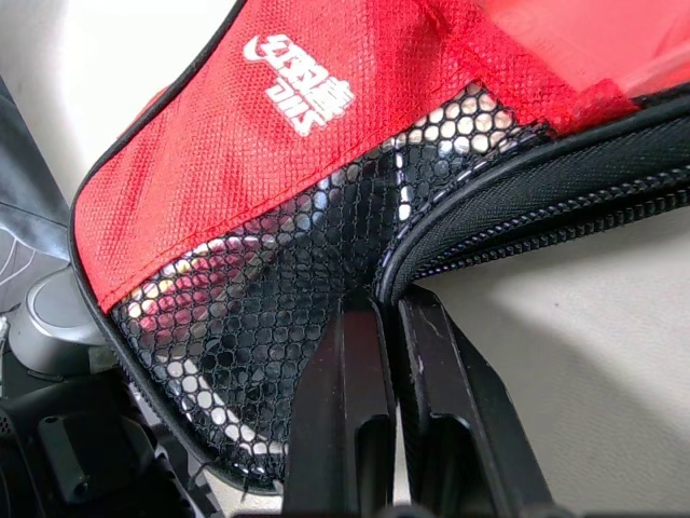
1. How much farther away does pixel <516, 273> sit than pixel <416, 454>?
Options: 0.06 m | 0.16 m | 0.03 m | 0.10 m
0.03 m
2. Note to self: check how much farther pixel <207, 87> is from the camera than pixel <442, 468>.
Options: 0.06 m | 0.10 m
0.06 m
3. 0.05 m: is pixel <290, 372> farther than that from the camera?
Options: No | Yes
Yes
